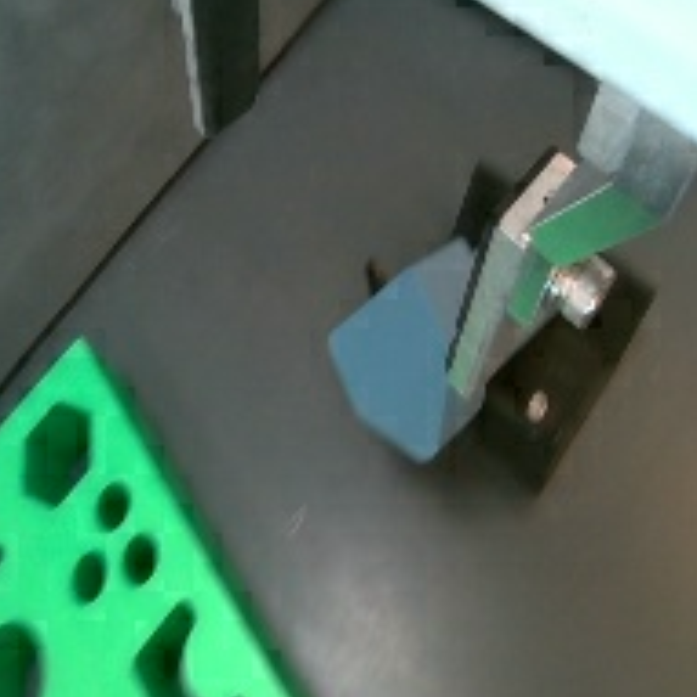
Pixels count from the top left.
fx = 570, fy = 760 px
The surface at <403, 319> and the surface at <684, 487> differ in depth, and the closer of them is the surface at <403, 319>.
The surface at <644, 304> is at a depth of 0.33 m.
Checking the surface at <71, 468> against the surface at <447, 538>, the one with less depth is the surface at <447, 538>.
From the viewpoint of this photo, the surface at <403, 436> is 0.27 m away.
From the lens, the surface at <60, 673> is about 0.30 m away.
